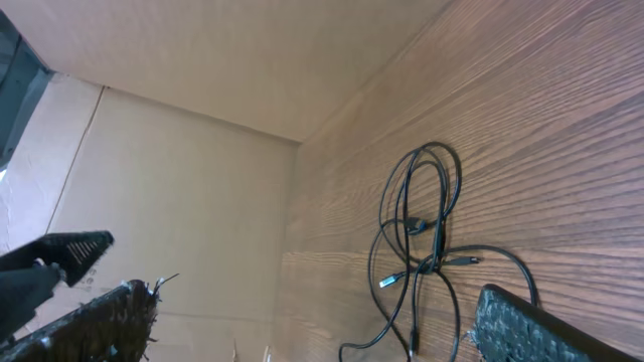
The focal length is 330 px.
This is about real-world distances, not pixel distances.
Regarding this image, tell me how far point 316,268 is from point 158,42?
633mm

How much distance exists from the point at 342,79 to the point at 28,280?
2.113 ft

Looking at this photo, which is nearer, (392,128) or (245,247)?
(392,128)

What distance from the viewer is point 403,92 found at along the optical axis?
1.907 feet

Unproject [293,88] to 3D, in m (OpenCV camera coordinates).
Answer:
(-0.066, -0.227, 0.822)

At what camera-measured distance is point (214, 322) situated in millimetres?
1003

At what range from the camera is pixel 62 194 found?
0.925 metres

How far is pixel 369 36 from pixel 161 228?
818 mm

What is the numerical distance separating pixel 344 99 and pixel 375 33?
0.821 ft

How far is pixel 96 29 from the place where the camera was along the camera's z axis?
0.706 meters

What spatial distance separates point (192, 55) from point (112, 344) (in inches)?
30.64

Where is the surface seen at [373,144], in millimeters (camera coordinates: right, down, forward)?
(107, -69, 647)

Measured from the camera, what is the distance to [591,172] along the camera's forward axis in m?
0.273

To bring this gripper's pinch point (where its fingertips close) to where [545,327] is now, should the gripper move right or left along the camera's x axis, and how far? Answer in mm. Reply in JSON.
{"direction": "right", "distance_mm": 47}

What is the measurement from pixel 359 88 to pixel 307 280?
49.4 centimetres

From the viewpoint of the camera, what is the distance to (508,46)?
379mm

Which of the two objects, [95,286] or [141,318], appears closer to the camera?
[141,318]

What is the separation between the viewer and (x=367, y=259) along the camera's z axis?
58.2 cm

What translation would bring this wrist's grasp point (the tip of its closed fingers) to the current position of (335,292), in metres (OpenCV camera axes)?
(0.034, 0.200, 0.585)

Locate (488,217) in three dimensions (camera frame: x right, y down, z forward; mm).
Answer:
(187, 42, 360)

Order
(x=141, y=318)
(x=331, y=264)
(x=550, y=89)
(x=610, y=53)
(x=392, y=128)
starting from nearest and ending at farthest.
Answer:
1. (x=141, y=318)
2. (x=610, y=53)
3. (x=550, y=89)
4. (x=392, y=128)
5. (x=331, y=264)

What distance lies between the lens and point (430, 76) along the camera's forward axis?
0.515m

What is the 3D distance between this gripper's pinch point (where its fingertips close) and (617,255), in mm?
272

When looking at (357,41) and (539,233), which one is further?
(357,41)

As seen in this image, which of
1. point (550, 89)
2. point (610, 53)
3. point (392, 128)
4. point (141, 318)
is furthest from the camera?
point (392, 128)

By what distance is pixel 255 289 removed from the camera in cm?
106.7

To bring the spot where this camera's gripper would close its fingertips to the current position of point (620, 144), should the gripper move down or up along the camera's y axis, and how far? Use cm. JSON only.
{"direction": "up", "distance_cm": 6.3}
